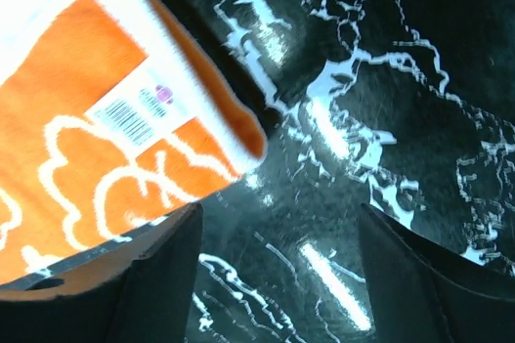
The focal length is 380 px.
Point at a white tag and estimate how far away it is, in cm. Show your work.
Pixel: (141, 110)
Edge pixels: (117, 85), (163, 137)
Apparent size = sqrt((163 - 117)**2 + (137 - 85)**2) = 69 px
True size ~ 3.0 cm
Distance from the camera = focal length * true size / apparent size = 380 * 3.0 / 69 = 16.5 cm
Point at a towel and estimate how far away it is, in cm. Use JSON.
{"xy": [107, 124], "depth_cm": 18.4}
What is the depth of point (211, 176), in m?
0.185
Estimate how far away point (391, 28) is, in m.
0.133
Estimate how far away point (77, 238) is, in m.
0.253
